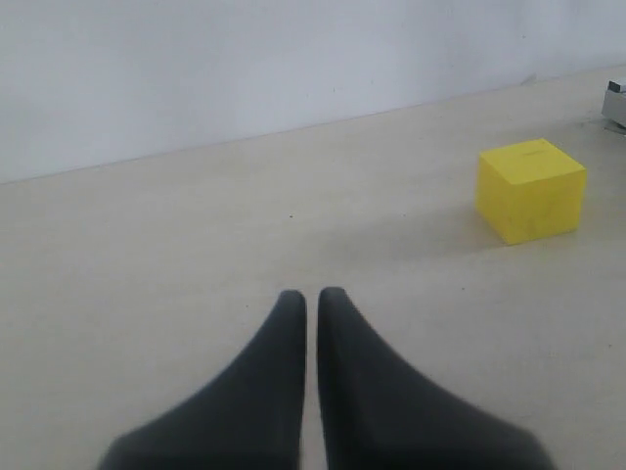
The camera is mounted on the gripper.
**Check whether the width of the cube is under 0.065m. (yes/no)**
no

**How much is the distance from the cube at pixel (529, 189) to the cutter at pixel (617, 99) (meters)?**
0.257

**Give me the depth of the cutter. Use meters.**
0.529

